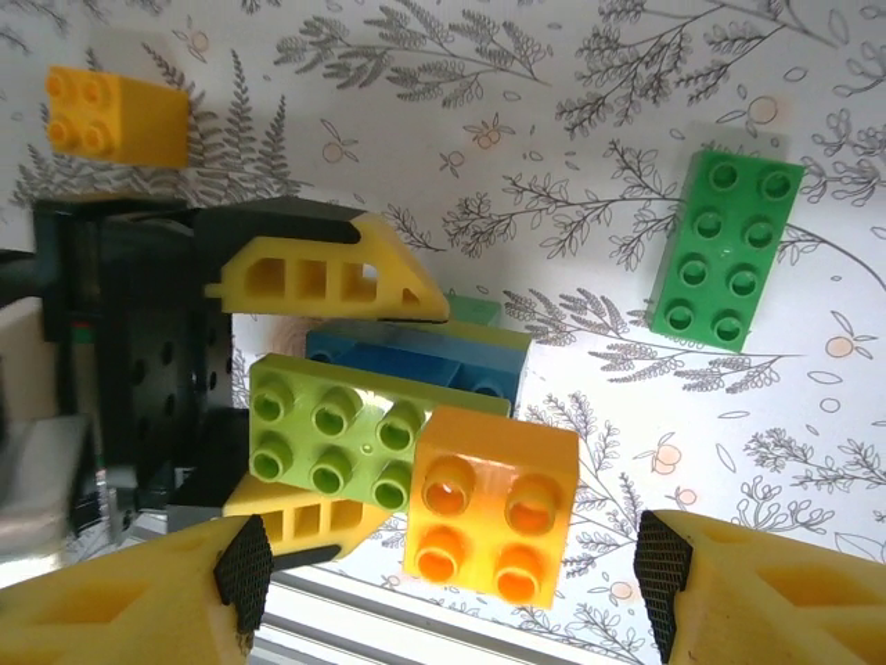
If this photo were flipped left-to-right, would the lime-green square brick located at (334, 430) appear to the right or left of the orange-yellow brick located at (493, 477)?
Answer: right
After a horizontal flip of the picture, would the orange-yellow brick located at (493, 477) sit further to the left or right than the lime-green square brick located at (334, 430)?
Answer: left
